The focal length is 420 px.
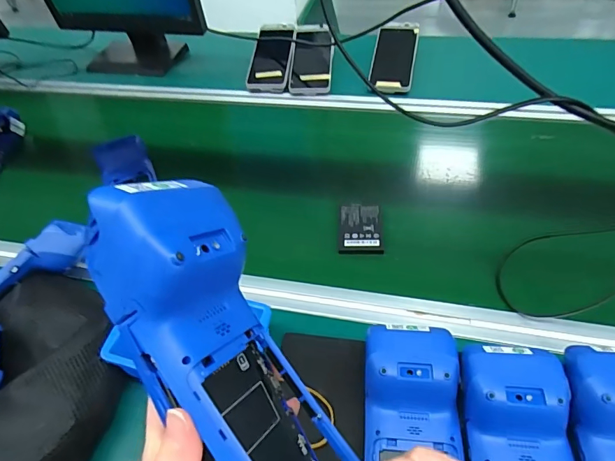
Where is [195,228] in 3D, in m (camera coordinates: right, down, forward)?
(-0.059, -0.001, 0.222)

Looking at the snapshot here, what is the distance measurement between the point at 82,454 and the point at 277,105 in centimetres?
62.1

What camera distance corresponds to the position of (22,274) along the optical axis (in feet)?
1.52

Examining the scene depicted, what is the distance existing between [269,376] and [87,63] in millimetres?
976

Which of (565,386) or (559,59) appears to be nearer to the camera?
(565,386)

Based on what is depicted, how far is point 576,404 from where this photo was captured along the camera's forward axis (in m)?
0.35

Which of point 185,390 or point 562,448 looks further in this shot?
point 562,448

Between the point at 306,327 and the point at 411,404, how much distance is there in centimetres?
15.7

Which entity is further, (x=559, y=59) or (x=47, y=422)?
(x=559, y=59)

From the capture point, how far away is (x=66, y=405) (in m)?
0.37

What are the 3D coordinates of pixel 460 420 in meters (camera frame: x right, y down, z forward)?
(0.135, 0.167, 0.370)

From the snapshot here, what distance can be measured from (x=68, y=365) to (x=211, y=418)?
26.9 cm

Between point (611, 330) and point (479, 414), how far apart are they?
170 mm

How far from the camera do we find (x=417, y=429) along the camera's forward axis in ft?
1.16

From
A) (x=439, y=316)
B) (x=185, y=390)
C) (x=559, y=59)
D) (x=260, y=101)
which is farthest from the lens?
(x=559, y=59)

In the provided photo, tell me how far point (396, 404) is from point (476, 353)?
0.276 ft

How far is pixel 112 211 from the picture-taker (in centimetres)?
20.0

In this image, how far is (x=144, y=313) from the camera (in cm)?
20.6

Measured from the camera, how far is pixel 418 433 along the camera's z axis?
35.3 centimetres

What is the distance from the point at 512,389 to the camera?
0.34 meters

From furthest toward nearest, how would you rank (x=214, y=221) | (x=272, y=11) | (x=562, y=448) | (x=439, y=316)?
(x=272, y=11), (x=439, y=316), (x=562, y=448), (x=214, y=221)

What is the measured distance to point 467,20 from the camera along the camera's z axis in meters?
0.28

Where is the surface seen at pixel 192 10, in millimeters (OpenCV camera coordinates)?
(-235, -450, 856)
